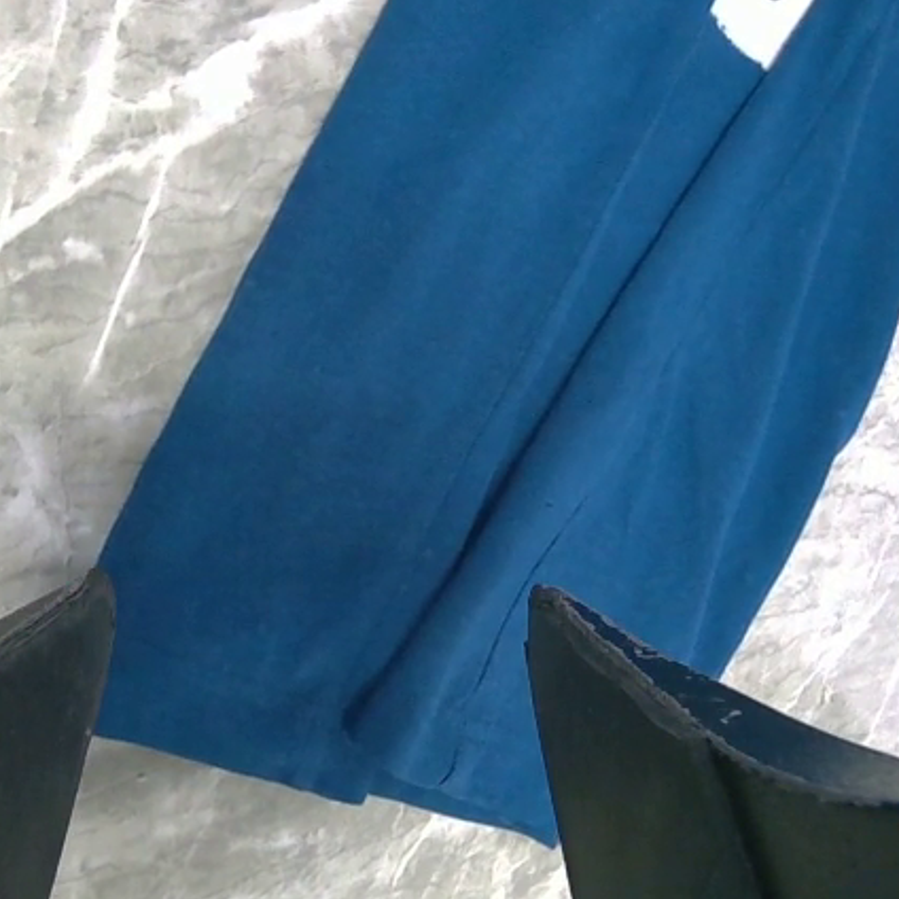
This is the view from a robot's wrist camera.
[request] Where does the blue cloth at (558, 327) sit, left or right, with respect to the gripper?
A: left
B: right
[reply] B
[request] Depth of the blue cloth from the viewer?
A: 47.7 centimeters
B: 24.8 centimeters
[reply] B
